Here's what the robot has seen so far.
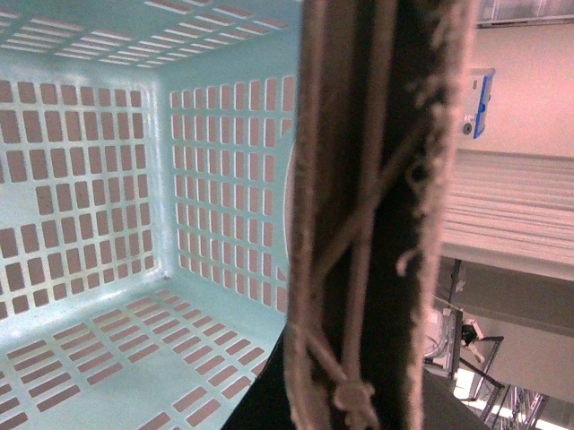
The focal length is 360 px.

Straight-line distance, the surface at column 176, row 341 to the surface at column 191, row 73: 217 millimeters.
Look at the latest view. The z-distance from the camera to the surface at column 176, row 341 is 290 millimeters.
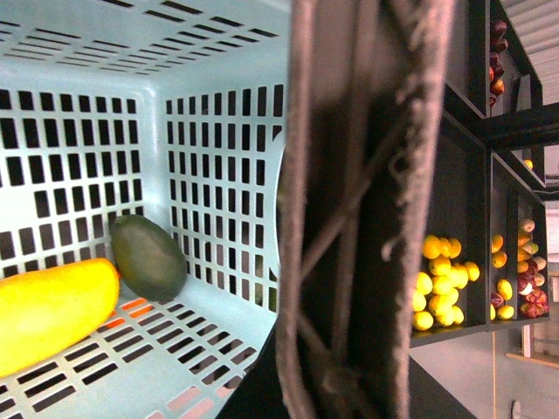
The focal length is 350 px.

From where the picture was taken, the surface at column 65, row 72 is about 190 millimeters away.
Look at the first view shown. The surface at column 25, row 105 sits 243 millimeters from the camera.
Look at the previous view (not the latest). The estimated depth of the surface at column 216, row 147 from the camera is 290 millimeters.
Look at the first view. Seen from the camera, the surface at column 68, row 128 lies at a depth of 267 millimeters.
